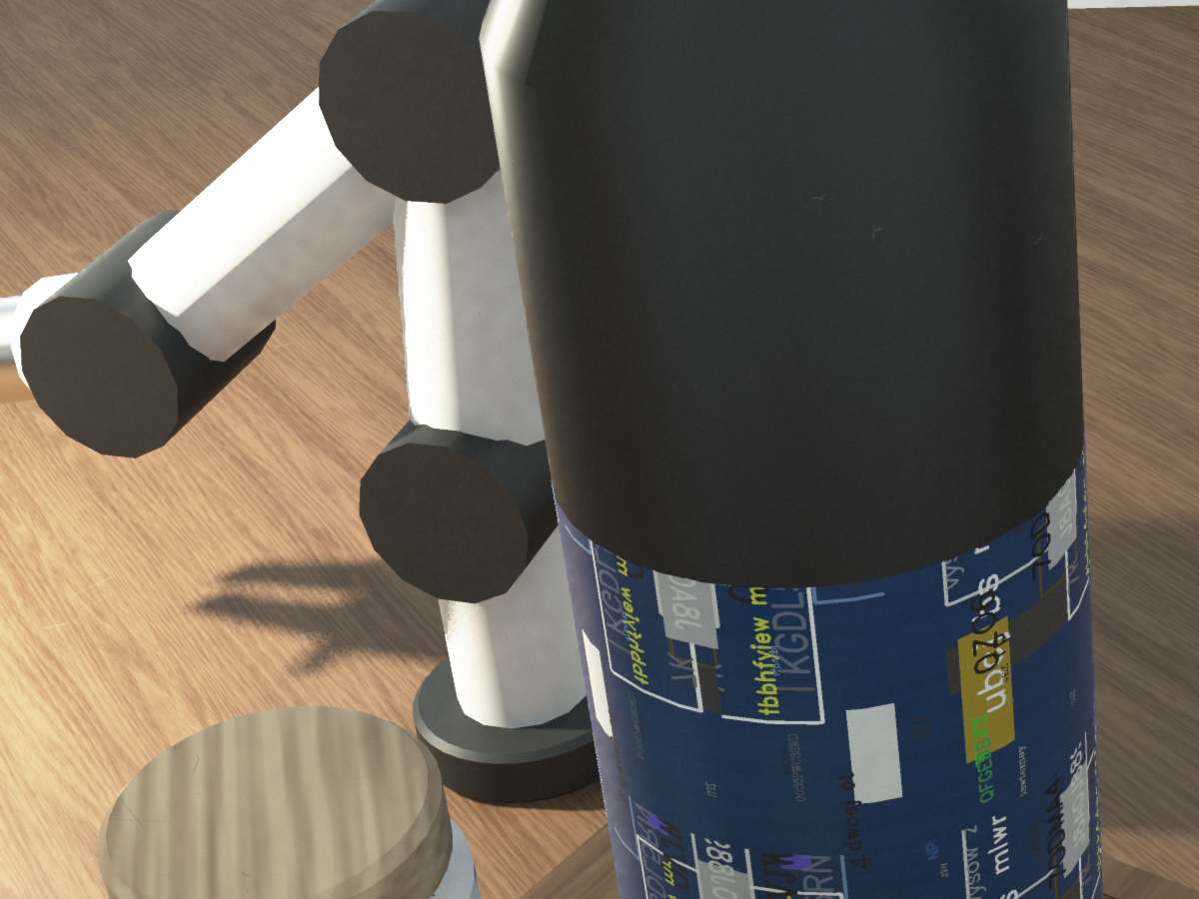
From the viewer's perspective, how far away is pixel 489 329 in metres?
1.26

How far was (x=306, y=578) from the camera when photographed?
162.4cm

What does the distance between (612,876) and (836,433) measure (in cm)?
22.8

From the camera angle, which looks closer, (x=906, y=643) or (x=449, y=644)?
(x=906, y=643)

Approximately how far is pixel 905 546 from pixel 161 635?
1.27 meters

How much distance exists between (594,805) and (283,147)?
408 millimetres

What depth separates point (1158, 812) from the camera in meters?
1.30

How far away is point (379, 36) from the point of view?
1163 mm

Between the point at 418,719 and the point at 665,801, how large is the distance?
40.09 inches

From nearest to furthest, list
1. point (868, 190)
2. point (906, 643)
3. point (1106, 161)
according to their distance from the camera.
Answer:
point (868, 190) < point (906, 643) < point (1106, 161)

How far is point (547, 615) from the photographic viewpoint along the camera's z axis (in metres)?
1.36

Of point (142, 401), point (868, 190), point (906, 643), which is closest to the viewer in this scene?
point (868, 190)

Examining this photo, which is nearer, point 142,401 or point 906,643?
point 906,643

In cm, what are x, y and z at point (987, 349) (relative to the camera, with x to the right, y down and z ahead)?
(5.7, -1.5, 35.6)

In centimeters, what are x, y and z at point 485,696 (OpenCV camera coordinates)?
(-6.5, 14.0, 138.2)

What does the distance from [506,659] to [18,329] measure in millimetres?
333

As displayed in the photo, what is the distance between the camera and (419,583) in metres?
1.33

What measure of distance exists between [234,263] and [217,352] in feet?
0.24

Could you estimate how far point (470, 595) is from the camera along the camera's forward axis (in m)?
1.32

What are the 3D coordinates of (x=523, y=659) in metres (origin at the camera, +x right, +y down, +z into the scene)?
(-0.043, 0.118, 1.364)

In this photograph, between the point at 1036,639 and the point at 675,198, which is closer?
the point at 675,198

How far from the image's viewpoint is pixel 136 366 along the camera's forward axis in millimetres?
1315

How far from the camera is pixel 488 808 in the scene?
1.38m
